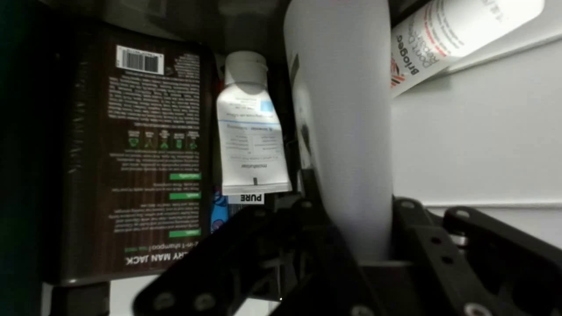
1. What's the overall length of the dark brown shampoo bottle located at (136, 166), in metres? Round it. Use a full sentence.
The object referred to as the dark brown shampoo bottle located at (136, 166) is roughly 0.13 meters long.
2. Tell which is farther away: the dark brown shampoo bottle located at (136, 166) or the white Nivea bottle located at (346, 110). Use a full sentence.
Looking at the dark brown shampoo bottle located at (136, 166) and the white Nivea bottle located at (346, 110), the one further back is the dark brown shampoo bottle.
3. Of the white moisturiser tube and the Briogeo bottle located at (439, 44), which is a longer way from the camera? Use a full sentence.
Of the pair the white moisturiser tube and the Briogeo bottle located at (439, 44), the one farther out is the white moisturiser tube.
